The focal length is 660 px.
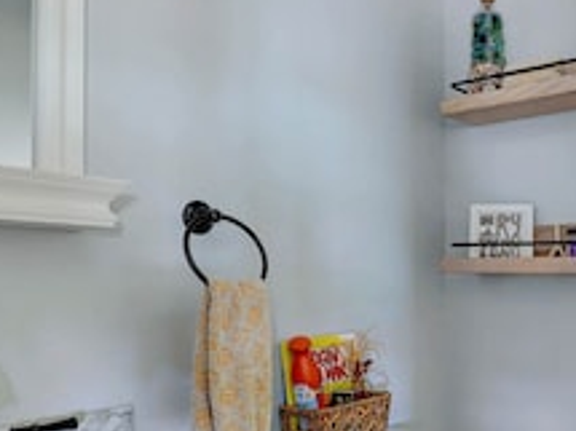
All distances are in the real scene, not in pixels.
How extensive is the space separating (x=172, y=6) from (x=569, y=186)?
0.98 meters

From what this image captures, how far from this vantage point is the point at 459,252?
182cm

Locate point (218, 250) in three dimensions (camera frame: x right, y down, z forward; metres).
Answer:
(-0.12, 0.08, 1.46)

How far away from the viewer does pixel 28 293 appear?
1230 millimetres

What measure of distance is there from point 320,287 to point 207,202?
0.34 meters

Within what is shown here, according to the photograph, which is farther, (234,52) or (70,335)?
(234,52)

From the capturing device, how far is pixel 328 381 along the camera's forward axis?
144cm

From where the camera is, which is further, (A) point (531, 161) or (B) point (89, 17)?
(A) point (531, 161)

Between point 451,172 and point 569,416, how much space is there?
2.53 ft

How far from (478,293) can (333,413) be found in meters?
0.66

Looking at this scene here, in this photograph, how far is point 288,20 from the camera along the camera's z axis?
1636 mm

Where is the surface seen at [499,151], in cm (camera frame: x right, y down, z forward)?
(59, -18, 178)

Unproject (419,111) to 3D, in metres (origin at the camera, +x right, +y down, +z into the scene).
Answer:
(0.39, -0.29, 1.88)

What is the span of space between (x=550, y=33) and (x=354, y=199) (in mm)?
676

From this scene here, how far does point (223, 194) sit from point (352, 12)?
0.63 metres

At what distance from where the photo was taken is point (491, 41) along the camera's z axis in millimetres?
1731

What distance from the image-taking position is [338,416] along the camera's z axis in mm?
1338

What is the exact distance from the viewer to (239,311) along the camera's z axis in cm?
124

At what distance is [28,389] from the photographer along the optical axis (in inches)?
47.4

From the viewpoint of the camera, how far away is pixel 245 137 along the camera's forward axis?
5.01 feet
